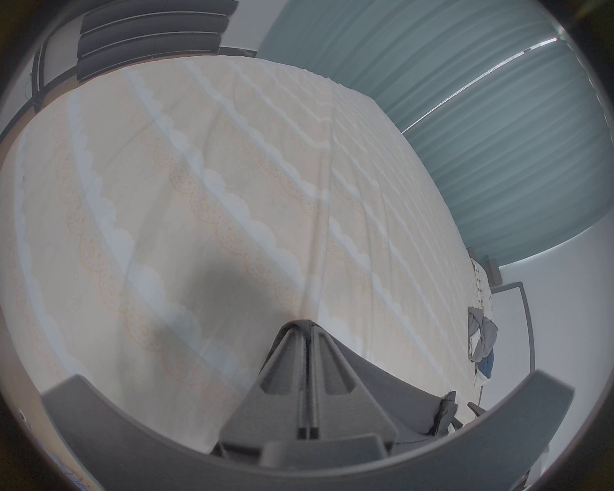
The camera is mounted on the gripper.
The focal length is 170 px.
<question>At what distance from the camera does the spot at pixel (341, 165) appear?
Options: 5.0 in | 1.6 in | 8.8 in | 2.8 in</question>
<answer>8.8 in</answer>
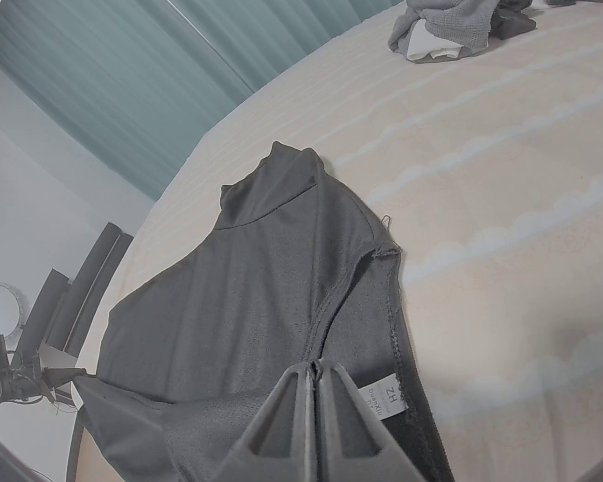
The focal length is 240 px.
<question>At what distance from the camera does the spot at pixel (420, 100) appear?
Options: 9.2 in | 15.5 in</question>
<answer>9.2 in</answer>
